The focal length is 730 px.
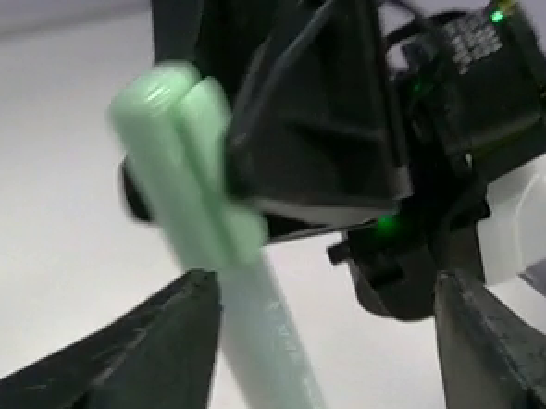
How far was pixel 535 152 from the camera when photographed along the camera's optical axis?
0.32 m

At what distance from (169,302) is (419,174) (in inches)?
8.87

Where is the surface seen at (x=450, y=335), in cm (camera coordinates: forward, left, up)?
(11.8, -3.0, -2.2)

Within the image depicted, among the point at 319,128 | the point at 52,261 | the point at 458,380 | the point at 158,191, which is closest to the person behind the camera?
the point at 458,380

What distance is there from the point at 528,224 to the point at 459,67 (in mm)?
100

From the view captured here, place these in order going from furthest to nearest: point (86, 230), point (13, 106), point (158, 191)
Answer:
1. point (13, 106)
2. point (86, 230)
3. point (158, 191)

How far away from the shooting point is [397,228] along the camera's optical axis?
32.9cm

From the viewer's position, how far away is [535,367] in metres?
0.09

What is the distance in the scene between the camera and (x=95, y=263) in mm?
647

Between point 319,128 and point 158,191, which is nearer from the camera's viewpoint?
point 158,191

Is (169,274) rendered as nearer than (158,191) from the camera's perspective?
No

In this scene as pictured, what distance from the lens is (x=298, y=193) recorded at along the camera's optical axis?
184 millimetres

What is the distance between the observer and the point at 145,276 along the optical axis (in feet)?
2.15

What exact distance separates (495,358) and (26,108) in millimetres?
743

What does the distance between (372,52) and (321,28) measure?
1.05 inches

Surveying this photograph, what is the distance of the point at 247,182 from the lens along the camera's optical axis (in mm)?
160

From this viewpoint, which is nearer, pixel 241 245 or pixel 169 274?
pixel 241 245

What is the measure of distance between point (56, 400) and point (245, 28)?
158 mm

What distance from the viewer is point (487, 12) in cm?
28.8

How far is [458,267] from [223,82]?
0.593 ft

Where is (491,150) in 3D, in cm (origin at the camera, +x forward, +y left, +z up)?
(31.3, -9.7, 2.4)

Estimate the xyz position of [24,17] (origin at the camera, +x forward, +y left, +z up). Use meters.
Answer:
(0.883, 0.289, 0.220)

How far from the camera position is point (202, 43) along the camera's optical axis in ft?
0.71
